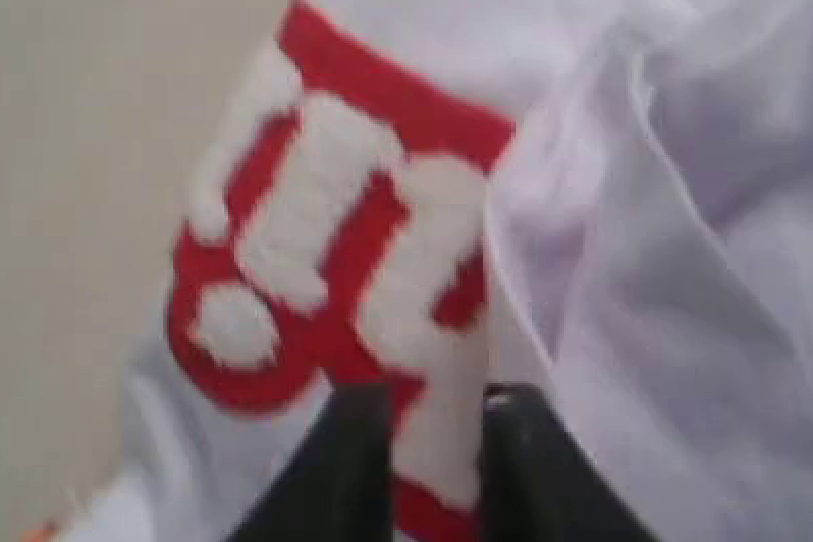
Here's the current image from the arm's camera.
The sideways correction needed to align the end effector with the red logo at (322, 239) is 2.3 cm to the left.
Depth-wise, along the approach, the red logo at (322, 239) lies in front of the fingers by 8.3 cm.
